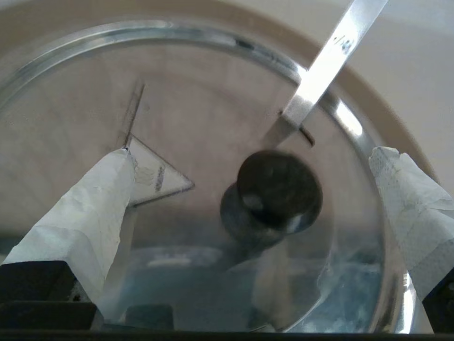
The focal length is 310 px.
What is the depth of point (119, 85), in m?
0.180
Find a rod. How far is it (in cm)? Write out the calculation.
Pixel: (325, 66)
Edges: (321, 49), (344, 65)
Size in pixels = √((344 − 321)² + (65 − 49)²) = 28 px
Real size ≈ 1.6 cm
Depth = focal length × real size / size in pixels = 310 × 1.6 / 28 = 17.7 cm
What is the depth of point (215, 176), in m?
0.172
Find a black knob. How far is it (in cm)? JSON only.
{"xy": [277, 189], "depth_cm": 14.2}
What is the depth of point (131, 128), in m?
0.170
